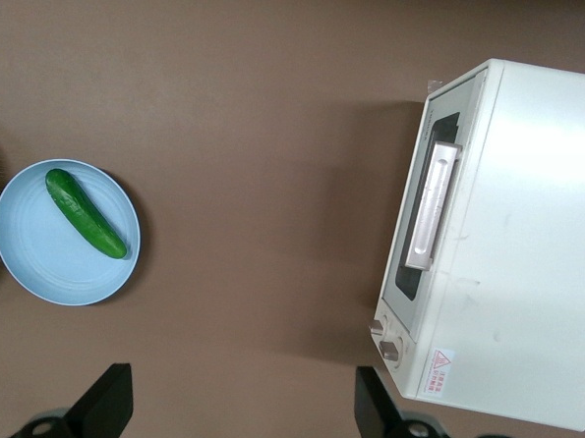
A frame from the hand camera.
EE-frame delta to the handle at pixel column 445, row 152 (cm; positive means right and down and forward) = [18.2, -10.8, 24.4]
